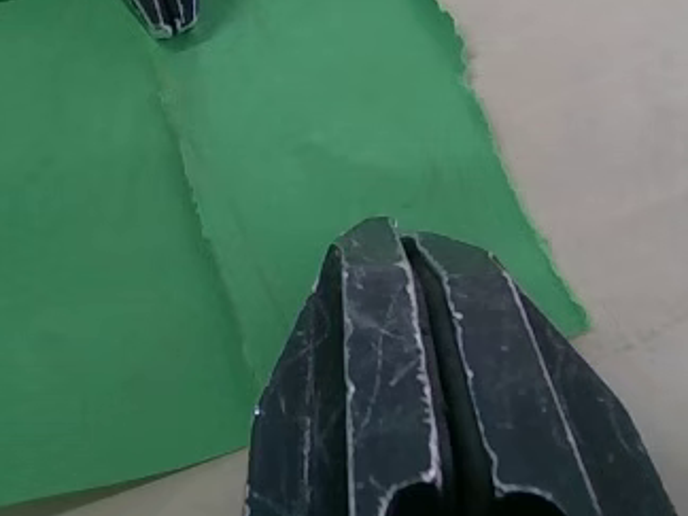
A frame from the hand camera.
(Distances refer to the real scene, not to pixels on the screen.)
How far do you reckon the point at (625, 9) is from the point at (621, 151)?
2.4 centimeters
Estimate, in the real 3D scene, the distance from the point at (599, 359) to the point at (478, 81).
4.1 centimeters
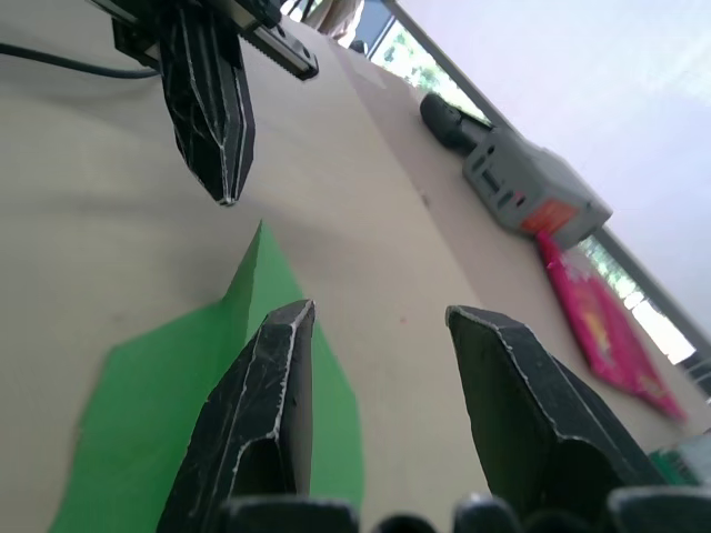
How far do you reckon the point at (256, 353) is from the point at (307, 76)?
18.2 centimeters
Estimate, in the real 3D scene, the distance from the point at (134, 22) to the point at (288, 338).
16.2 centimeters
